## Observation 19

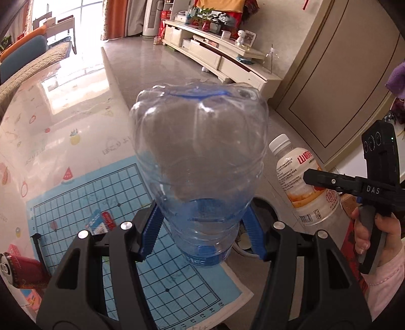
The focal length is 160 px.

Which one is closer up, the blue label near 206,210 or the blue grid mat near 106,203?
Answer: The blue label.
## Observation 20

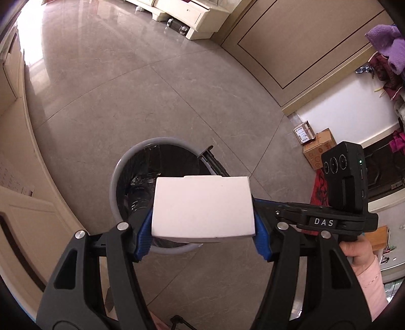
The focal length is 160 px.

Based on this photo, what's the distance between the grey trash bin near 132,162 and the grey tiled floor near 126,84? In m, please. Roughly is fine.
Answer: 0.48 meters.
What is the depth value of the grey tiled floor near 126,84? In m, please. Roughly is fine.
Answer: 0.57 meters.
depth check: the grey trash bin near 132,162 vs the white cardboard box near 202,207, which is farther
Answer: The grey trash bin.
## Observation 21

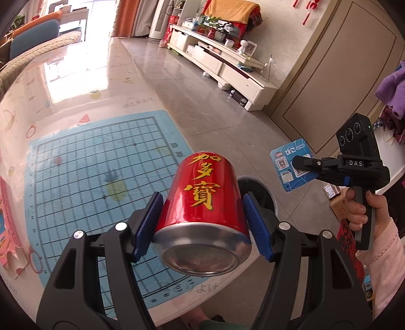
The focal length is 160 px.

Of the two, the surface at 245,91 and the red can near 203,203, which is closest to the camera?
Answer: The red can near 203,203.
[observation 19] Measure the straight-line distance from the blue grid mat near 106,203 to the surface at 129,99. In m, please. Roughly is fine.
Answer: 1.04 meters.
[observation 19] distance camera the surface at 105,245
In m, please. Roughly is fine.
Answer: 0.06 meters.
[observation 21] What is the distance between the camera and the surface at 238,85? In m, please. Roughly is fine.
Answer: 1.42 meters.
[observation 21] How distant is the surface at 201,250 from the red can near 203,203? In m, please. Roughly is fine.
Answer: 0.03 meters.
